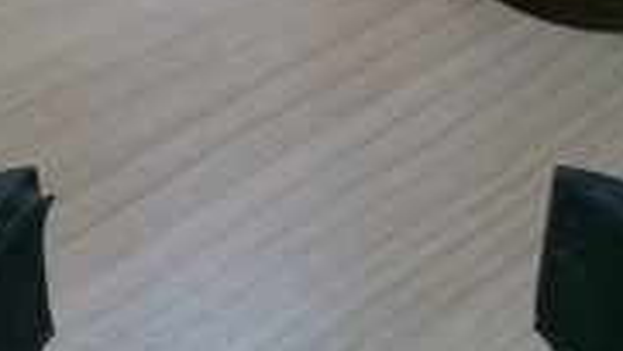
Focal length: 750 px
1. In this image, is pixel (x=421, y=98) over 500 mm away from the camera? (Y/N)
N.
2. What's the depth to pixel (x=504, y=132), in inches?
8.2 in.
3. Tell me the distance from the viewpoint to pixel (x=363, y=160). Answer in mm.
195 mm.
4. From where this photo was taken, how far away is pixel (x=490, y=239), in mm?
189 mm.
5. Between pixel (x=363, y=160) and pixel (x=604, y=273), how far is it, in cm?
10.7 cm.
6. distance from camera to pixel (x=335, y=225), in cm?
18.4 cm.
